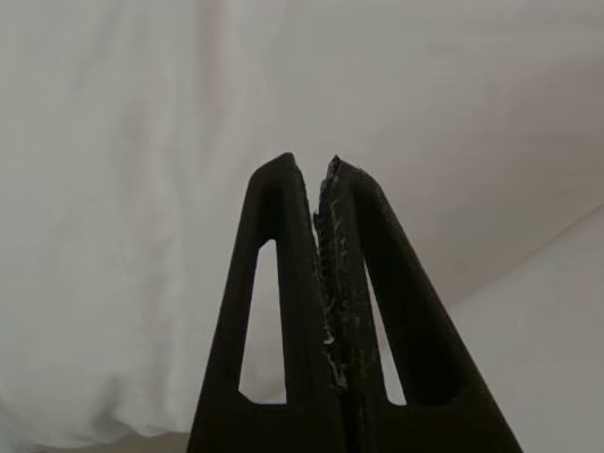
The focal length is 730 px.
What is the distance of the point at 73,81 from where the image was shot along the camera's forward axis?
30.4 cm

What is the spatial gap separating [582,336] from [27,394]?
0.257 meters

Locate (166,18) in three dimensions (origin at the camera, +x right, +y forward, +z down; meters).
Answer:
(-0.056, 0.292, -0.084)

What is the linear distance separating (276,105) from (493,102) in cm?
7.8

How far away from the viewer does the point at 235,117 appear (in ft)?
0.914

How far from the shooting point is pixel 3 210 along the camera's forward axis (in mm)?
322

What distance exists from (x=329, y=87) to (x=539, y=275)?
113 millimetres

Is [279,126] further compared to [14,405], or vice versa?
[14,405]

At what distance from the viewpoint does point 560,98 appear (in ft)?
0.811

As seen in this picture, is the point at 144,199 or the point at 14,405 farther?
the point at 14,405

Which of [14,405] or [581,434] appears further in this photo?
[14,405]

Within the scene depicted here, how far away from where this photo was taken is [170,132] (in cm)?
28.9

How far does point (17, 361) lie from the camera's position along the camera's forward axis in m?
0.346

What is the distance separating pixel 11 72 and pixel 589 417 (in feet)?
0.910

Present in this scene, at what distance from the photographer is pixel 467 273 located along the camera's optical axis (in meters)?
0.292

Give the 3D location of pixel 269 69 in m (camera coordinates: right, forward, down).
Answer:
(-0.013, 0.274, -0.059)

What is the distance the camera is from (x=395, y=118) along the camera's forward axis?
256 millimetres

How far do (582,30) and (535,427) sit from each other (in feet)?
0.488

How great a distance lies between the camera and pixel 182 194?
11.40 inches

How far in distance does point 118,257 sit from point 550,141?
0.577ft

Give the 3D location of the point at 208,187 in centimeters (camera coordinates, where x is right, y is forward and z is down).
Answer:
(-3.7, 28.4, -1.5)
